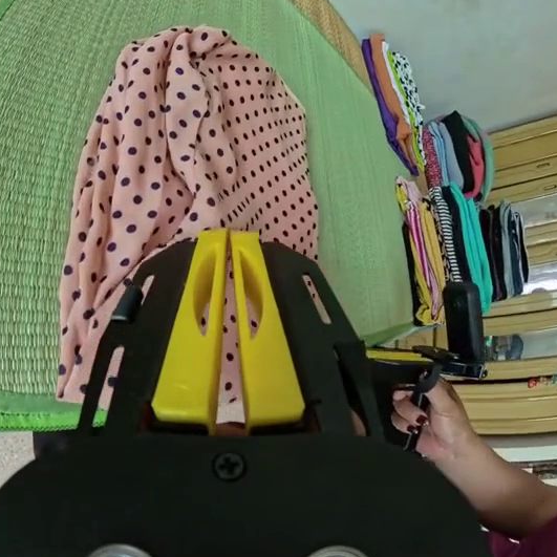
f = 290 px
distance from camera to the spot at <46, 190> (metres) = 0.193
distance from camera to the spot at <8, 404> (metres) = 0.153
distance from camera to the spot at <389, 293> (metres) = 0.812
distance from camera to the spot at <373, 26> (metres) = 1.023
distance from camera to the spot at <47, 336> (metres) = 0.187
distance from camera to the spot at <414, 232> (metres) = 0.977
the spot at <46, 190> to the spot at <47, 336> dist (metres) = 0.125
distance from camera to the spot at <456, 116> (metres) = 1.536
